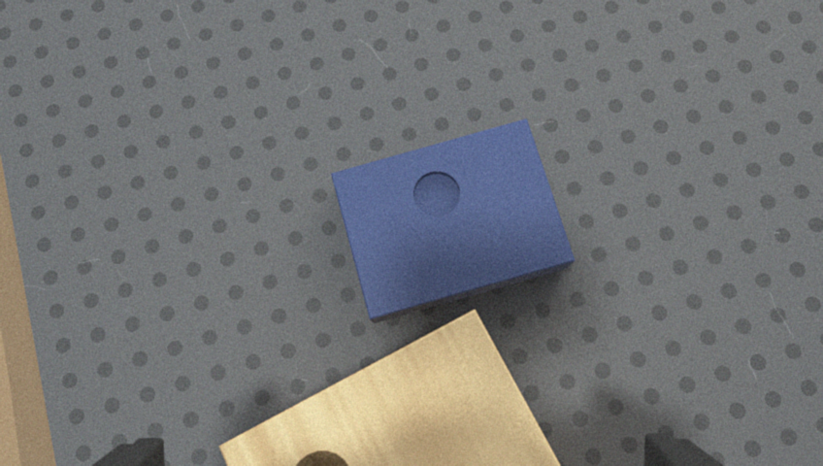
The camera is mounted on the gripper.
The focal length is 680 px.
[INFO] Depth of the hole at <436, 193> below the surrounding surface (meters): 0.004
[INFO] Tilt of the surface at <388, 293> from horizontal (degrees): 0
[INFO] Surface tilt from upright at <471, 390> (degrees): 90
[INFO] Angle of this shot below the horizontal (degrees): 77
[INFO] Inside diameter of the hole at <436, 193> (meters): 0.017
